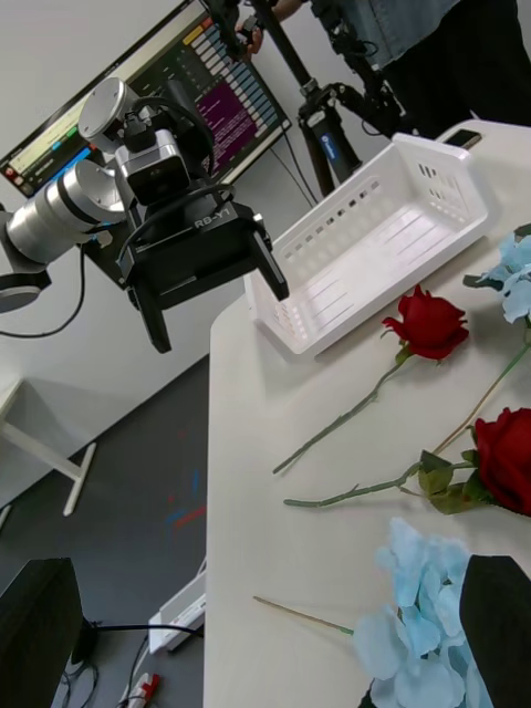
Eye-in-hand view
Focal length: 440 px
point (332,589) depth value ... 0.42 metres
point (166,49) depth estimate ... 1.78 metres
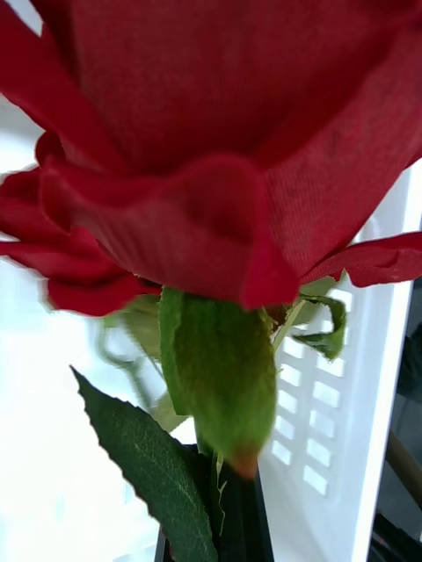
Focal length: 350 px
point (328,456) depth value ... 0.26 metres
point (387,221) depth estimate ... 0.21 metres
